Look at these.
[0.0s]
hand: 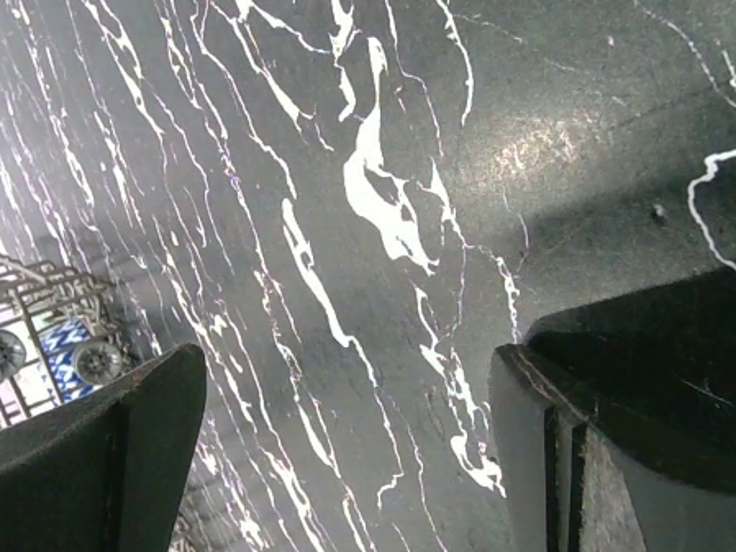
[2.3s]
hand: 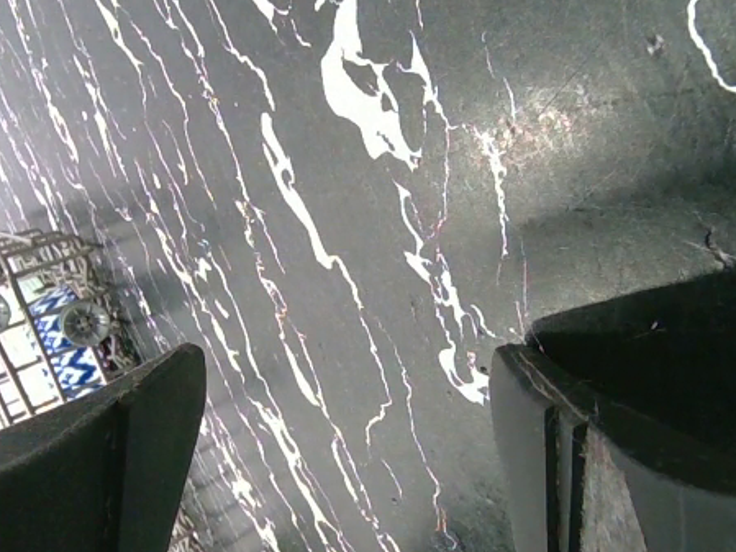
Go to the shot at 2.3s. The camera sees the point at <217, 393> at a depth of 0.355 m.
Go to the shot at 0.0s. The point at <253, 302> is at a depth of 0.264 m.
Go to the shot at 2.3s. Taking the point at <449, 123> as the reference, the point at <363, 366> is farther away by 0.072 m.
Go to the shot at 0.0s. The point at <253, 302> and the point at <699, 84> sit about 0.198 m from each other.
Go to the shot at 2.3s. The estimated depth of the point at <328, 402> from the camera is 0.243 m.
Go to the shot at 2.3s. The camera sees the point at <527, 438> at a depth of 0.124 m.
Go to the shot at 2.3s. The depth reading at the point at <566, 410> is 0.101 m.
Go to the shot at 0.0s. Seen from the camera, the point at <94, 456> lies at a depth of 0.090 m.
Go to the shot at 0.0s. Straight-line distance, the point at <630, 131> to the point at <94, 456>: 0.098 m.
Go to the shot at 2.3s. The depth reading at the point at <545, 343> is 0.141 m.
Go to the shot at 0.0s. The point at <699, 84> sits 0.096 m from the camera.
